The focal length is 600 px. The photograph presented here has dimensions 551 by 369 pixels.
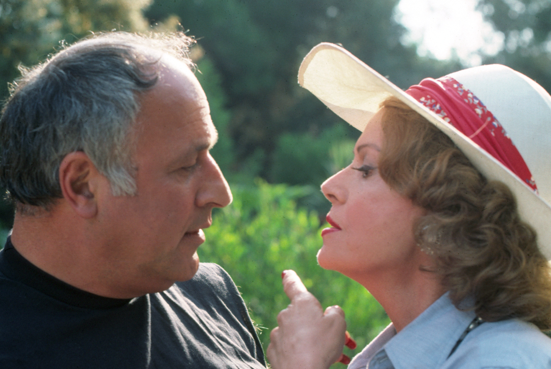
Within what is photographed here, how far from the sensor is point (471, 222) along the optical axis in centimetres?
174

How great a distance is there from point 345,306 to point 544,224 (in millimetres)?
2683

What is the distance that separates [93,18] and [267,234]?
5.64m

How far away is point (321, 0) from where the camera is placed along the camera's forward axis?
23.6m

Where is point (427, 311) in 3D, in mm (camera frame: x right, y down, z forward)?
(452, 380, 1769)

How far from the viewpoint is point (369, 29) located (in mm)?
22946

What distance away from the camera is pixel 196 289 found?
92.5 inches

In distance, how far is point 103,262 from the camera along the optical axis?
1.85 meters

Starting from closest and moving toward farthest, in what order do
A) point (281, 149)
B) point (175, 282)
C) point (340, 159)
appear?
point (175, 282) → point (340, 159) → point (281, 149)

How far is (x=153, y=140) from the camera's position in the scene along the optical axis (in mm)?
1831

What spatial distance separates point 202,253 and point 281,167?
1017 cm

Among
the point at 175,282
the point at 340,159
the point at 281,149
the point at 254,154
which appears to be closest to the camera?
the point at 175,282

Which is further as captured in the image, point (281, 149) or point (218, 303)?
point (281, 149)

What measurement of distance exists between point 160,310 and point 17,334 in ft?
1.72

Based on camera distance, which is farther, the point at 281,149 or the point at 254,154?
the point at 254,154

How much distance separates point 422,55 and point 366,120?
963 inches

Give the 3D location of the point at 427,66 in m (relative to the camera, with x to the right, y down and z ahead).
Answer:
(6.20, -4.82, 24.49)

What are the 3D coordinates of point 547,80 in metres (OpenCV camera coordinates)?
(9.18, -3.50, 20.28)

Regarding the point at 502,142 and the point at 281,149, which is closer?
the point at 502,142

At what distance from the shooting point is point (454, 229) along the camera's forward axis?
173 centimetres

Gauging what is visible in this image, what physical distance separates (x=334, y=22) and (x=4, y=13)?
61.4 feet

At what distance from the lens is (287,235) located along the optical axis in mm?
4878

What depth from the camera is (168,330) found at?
2033 millimetres
